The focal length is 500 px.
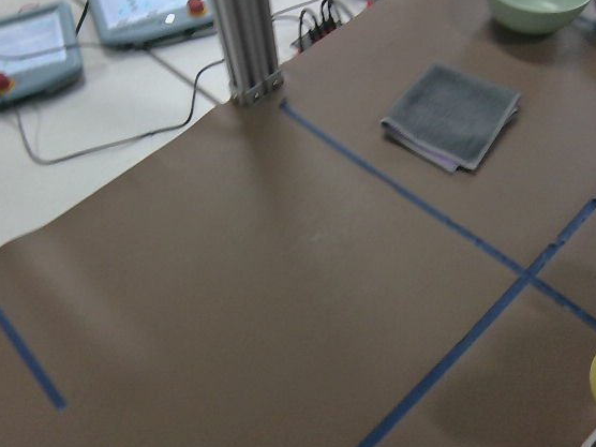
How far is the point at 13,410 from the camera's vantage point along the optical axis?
0.438 m

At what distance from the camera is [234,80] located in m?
0.612

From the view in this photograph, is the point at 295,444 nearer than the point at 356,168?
Yes

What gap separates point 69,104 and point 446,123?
1.992ft

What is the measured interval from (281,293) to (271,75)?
29.5cm

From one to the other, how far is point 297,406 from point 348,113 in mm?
357

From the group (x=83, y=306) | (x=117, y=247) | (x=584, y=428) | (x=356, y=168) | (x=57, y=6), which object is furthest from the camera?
(x=57, y=6)

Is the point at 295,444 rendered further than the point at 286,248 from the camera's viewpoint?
No

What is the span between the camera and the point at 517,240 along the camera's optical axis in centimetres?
50.5

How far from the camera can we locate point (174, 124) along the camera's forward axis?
78.2cm

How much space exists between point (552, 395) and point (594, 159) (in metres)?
0.279

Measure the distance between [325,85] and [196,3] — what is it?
0.402 m

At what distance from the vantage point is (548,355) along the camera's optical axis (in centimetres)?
43.9

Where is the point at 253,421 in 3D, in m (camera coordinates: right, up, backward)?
(-0.038, -0.170, -0.422)

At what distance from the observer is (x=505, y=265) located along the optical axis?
0.491 m

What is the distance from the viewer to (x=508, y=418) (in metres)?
0.412

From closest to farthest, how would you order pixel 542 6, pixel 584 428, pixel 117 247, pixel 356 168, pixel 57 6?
pixel 584 428, pixel 117 247, pixel 356 168, pixel 542 6, pixel 57 6

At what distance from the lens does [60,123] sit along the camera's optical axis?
0.800m

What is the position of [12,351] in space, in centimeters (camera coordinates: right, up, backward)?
(-27.4, -12.2, -46.9)

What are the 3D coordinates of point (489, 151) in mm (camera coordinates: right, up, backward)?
(217, 81, -571)

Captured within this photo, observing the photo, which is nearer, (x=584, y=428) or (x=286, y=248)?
(x=584, y=428)

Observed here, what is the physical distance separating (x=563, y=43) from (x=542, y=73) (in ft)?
0.229

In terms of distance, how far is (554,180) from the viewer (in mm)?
544
